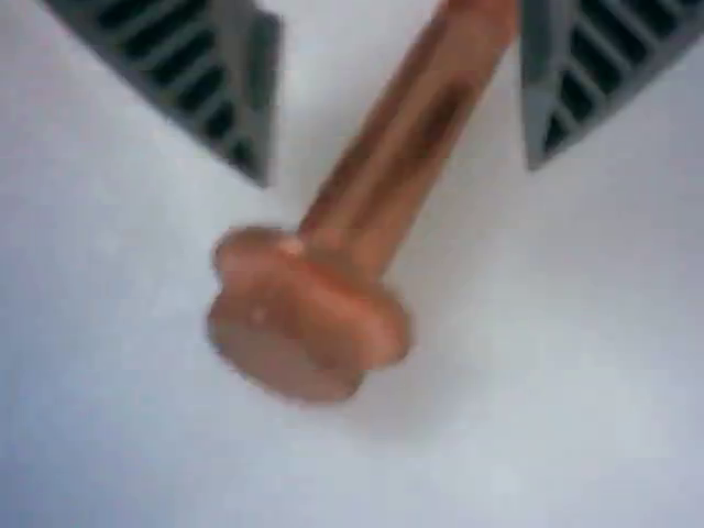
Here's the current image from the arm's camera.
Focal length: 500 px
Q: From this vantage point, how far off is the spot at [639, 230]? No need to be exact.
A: 148 millimetres
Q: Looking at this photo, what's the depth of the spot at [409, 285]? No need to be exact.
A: 164 millimetres
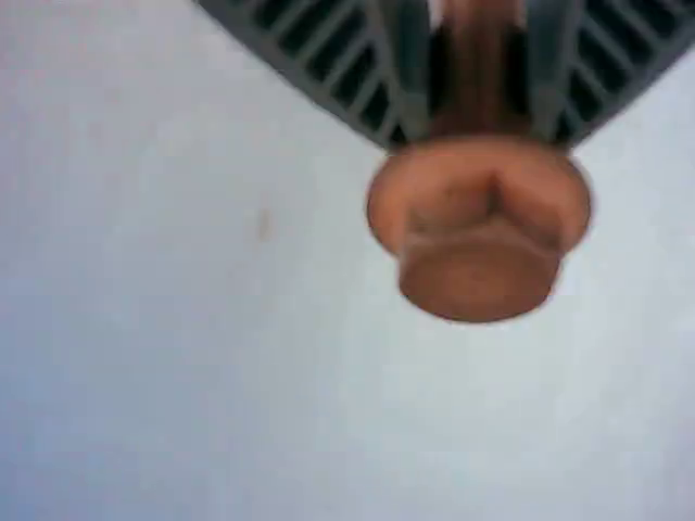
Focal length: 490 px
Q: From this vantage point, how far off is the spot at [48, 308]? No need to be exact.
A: 266 millimetres
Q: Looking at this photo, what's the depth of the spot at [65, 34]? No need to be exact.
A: 239 millimetres
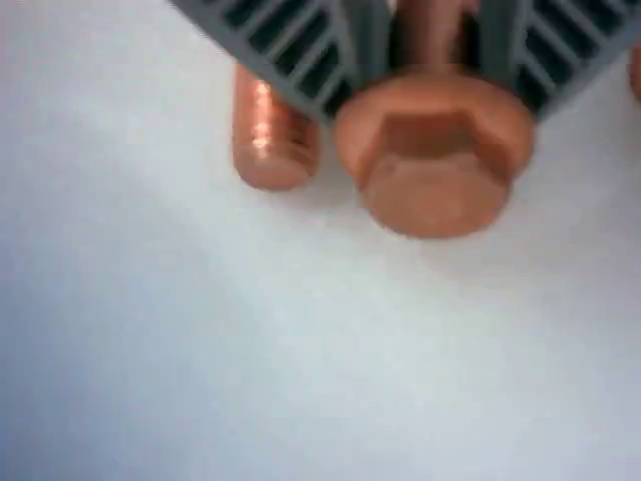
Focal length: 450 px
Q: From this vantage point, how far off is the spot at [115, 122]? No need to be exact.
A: 143 millimetres
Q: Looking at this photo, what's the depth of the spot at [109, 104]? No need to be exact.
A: 140 millimetres
